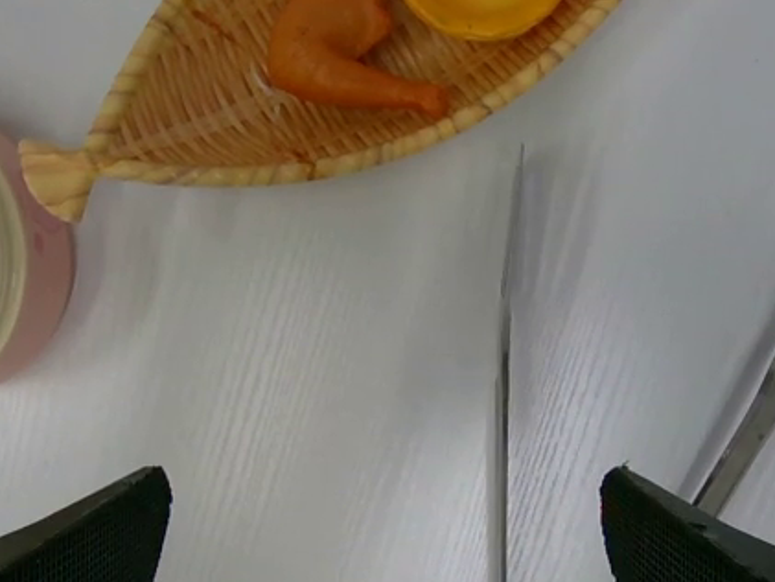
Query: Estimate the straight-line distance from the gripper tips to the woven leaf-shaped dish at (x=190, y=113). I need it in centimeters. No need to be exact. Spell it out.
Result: Eighteen centimetres
